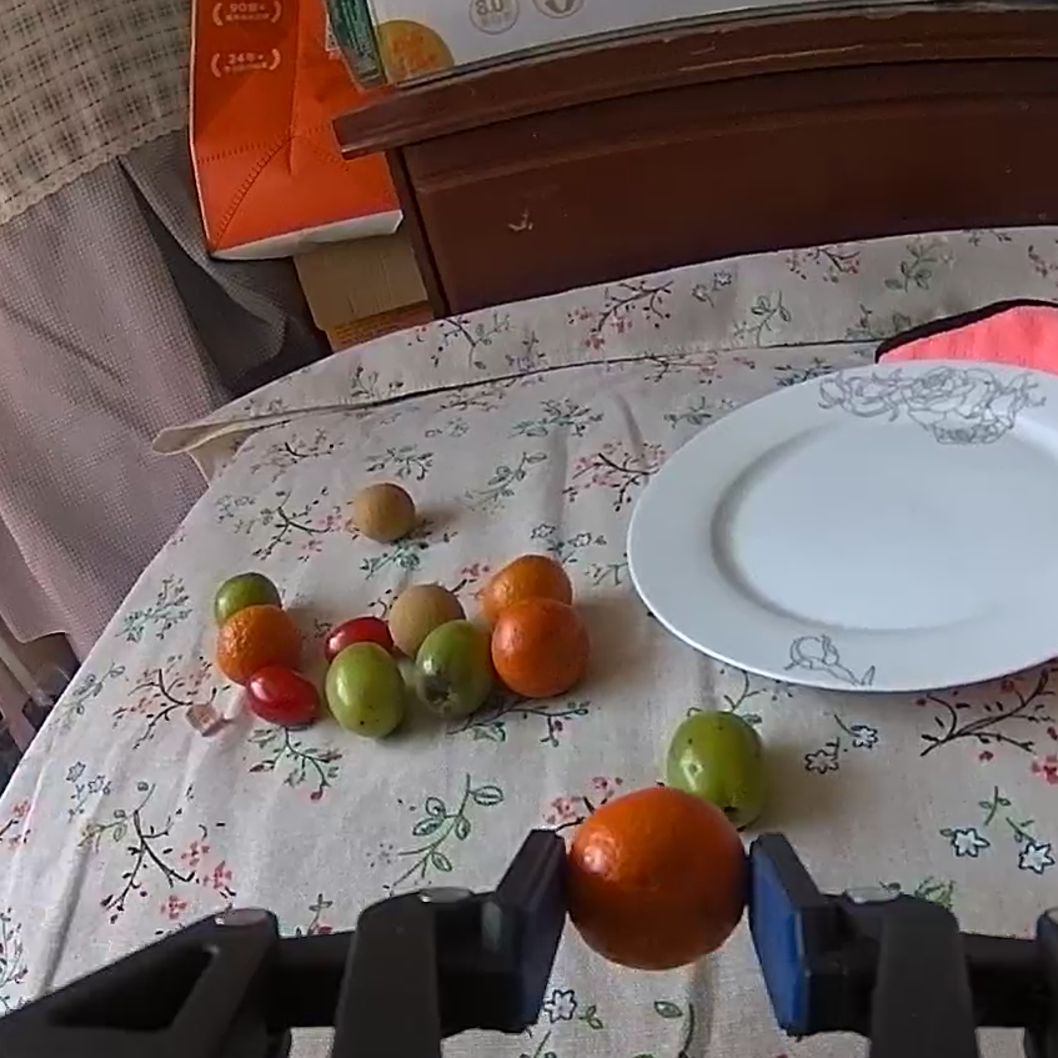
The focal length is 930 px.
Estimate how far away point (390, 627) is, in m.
0.325
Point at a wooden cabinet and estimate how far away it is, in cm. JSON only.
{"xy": [766, 159], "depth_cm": 48.1}
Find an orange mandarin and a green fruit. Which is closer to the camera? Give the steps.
Orange mandarin: pixel (657, 876), depth ≈ 12.9 cm
Green fruit: pixel (715, 761), depth ≈ 24.0 cm
Depths: 12.9 < 24.0
Closer to the camera: orange mandarin
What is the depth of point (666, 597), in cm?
31.2
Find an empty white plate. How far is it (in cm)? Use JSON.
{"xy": [914, 533], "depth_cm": 32.1}
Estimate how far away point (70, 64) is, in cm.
49.0
